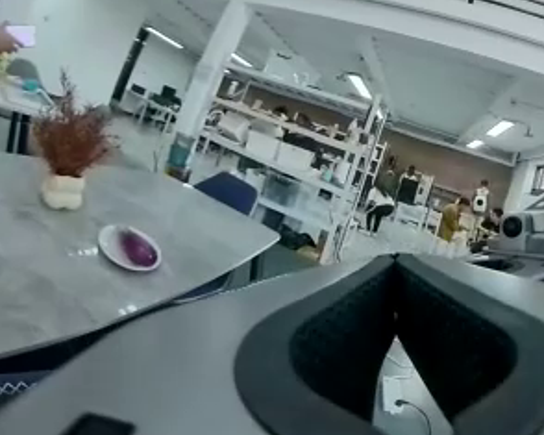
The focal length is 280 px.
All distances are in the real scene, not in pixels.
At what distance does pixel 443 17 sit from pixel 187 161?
10.475ft

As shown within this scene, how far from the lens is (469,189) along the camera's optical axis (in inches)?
174.43

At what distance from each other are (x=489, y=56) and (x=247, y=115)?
2794 mm

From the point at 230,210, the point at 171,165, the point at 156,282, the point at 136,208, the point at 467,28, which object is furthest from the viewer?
the point at 171,165

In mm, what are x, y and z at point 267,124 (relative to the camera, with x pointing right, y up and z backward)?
(-93, 1050, -3248)

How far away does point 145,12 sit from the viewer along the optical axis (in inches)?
196.46

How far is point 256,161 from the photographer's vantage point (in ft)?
10.797

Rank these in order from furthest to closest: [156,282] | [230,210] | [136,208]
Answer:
[230,210] → [136,208] → [156,282]

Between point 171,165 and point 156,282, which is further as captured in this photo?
point 171,165

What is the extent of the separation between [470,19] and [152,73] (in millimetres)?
6186

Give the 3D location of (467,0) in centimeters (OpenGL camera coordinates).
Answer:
(191.6, 222.8, -181.4)

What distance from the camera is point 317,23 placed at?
271.4 cm

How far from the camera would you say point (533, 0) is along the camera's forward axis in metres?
1.378

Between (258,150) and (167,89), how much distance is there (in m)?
3.807

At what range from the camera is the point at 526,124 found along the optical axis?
280.9cm

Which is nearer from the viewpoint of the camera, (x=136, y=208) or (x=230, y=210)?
(x=136, y=208)

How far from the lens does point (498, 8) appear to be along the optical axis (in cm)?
165.8

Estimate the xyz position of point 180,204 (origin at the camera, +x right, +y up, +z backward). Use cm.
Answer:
(-31.7, 3.6, -104.6)

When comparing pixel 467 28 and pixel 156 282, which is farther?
pixel 467 28

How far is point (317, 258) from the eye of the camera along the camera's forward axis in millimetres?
2936

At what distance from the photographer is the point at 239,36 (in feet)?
10.502

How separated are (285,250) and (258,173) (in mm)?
881

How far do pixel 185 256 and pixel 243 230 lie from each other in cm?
29.9
